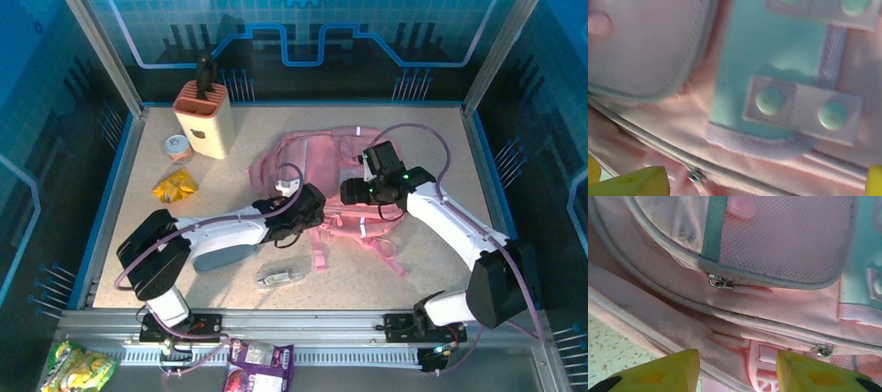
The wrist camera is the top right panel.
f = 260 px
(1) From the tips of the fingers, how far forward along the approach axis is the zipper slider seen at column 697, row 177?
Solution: Roughly 2.2 inches
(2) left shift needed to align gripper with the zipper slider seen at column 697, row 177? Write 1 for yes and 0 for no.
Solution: 1
